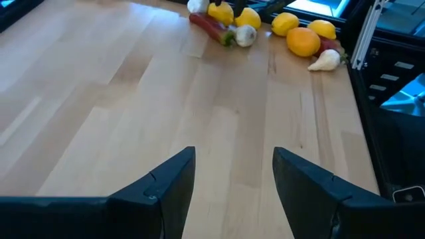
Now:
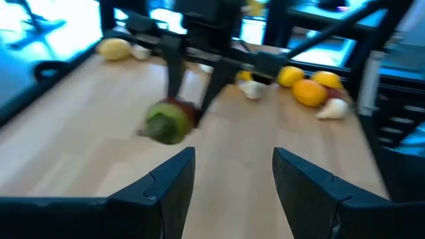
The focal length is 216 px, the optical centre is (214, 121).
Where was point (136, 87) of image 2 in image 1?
[114, 27]
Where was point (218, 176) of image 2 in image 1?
[205, 124]
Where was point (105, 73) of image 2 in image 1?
[76, 9]
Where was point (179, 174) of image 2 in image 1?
on the gripper
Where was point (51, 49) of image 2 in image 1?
out of view
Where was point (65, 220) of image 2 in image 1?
on the gripper
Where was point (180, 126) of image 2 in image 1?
moved
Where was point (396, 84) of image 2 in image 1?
[391, 38]
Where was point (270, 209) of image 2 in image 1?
[257, 156]
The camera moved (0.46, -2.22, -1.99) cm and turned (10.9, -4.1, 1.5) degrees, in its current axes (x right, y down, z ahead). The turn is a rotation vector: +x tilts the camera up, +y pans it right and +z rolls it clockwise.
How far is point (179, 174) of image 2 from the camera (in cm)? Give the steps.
In image 1: it moves with the camera, so can't triangulate
Estimated depth: about 7.5 cm
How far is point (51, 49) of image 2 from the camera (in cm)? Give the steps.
In image 1: out of view, so can't triangulate
Estimated depth: about 217.8 cm
